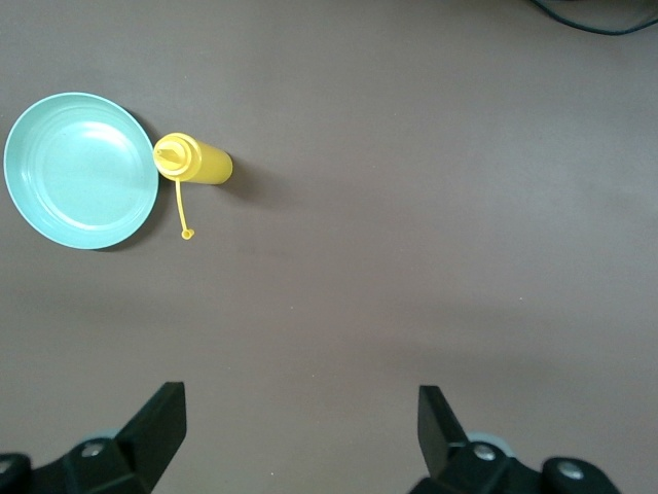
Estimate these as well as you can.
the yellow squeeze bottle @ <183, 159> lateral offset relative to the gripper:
Left 13 cm
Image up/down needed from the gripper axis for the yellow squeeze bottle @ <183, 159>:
Up
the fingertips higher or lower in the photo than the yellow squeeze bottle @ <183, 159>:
Lower
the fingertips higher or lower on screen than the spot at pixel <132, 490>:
Higher
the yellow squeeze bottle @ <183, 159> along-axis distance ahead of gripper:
24 cm
